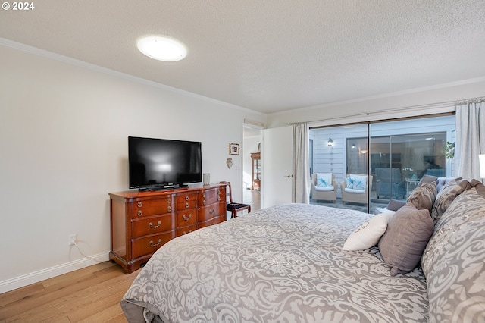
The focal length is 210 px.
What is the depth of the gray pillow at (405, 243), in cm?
105.7
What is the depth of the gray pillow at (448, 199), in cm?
133.1
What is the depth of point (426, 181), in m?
2.480
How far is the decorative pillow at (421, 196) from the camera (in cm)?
146.1
